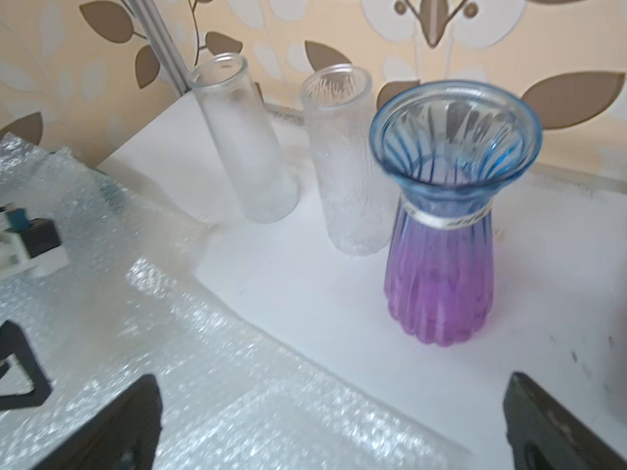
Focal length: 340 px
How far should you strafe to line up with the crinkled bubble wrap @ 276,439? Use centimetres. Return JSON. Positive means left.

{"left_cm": 4.5}

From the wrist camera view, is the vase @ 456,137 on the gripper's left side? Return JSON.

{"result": false}

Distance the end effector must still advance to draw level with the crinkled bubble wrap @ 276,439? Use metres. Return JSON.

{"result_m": 0.128}

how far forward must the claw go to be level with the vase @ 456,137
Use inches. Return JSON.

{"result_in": 6.9}

